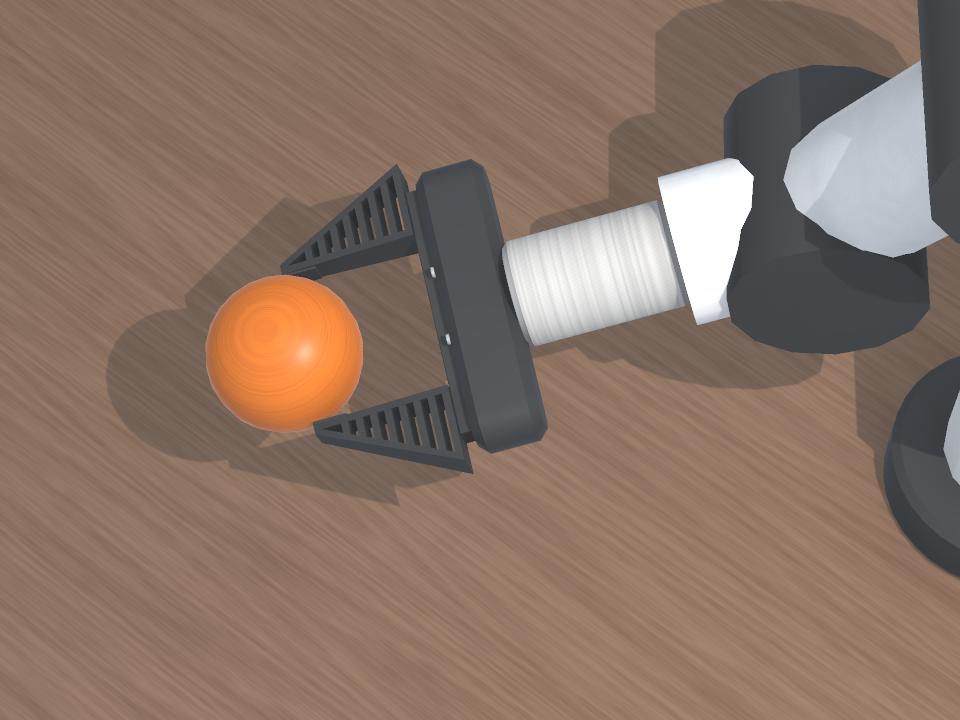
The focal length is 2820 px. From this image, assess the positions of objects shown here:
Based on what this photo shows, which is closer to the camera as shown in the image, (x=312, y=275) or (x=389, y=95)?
(x=312, y=275)

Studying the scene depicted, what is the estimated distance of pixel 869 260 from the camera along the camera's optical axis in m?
1.24

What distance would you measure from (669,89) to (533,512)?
269mm

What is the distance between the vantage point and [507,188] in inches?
58.79

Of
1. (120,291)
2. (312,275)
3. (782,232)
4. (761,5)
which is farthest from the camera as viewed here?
(761,5)

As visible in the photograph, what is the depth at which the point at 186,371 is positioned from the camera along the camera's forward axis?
1.43 meters

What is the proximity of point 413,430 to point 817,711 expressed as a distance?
241 mm

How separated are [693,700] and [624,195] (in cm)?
28.9

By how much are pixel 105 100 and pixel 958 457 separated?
1.624 ft

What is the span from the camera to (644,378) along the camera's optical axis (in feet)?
4.72

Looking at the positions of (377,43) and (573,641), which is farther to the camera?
(377,43)

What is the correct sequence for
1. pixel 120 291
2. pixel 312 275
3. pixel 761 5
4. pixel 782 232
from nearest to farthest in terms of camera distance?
1. pixel 782 232
2. pixel 312 275
3. pixel 120 291
4. pixel 761 5

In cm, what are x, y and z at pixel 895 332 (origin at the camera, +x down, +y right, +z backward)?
(-1.3, 19.0, -129.1)

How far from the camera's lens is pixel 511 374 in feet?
4.20

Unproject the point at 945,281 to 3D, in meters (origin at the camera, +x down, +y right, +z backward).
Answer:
(-0.041, 0.243, -1.472)

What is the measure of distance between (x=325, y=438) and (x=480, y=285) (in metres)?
0.10

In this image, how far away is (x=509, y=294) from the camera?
1.30 metres

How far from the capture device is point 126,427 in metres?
1.42

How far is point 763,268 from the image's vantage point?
49.06 inches

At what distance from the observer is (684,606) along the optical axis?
1.38 m

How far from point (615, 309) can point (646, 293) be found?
16 millimetres

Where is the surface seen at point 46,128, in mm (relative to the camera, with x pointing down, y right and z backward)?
(-124, -231, -1504)

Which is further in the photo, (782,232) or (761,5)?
(761,5)
